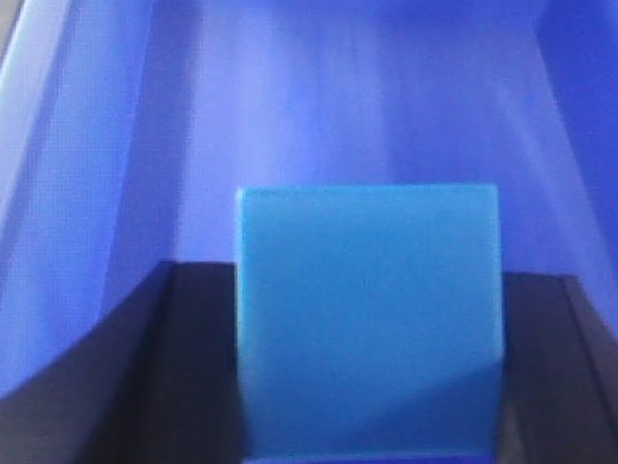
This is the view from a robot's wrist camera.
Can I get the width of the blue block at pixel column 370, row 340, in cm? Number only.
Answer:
3.3
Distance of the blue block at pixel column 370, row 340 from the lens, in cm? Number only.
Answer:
9.7
